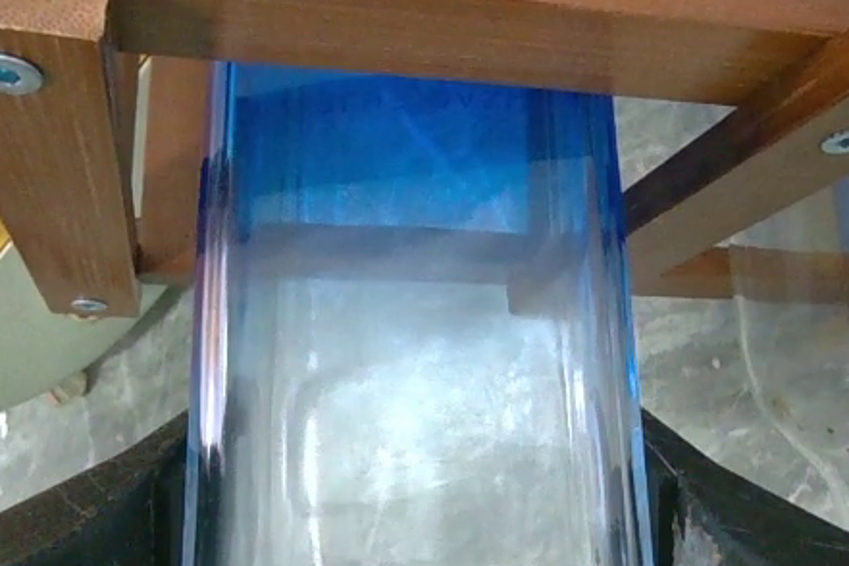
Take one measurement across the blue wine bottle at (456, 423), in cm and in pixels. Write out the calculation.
Real span ≈ 6.1 cm
Edges: (193, 423), (638, 423)
Span in pixels = 638 − 193 = 445 px
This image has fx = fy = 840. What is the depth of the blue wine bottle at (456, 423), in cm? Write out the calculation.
Distance from the camera = focal length × real span ÷ span in pixels = 840 × 6.1 ÷ 445 = 11.5 cm
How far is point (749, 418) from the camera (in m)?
0.260
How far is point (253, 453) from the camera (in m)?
0.109
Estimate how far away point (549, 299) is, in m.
0.119
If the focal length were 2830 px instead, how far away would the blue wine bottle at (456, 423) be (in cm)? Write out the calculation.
Distance from the camera = focal length × real span ÷ span in pixels = 2830 × 6.1 ÷ 445 = 38.8 cm
